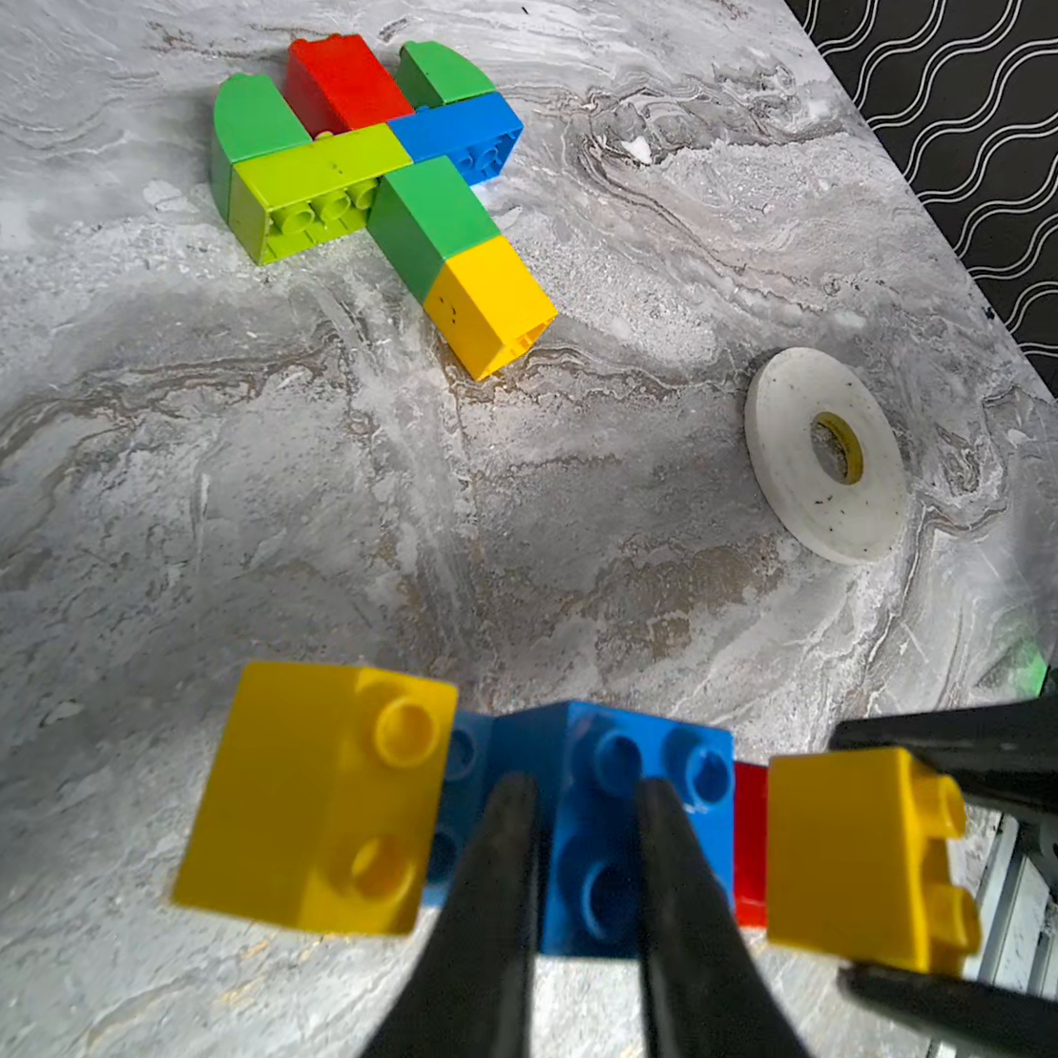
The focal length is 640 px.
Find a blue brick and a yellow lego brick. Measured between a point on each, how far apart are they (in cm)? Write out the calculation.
Blue brick: at (591, 751), depth ≈ 9.6 cm
Yellow lego brick: at (323, 786), depth ≈ 9.0 cm
Gap across the image ≈ 3.8 cm
Depth gap = 9.6 − 9.0 = 0.6 cm
Total distance = √(gap across the image² + depth gap²) = √(3.8² + 0.6²) = 3.8 cm
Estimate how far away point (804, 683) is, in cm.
30.5
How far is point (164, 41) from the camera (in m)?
0.252
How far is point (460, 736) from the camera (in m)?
0.110
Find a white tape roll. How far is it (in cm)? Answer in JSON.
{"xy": [845, 516], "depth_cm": 34.8}
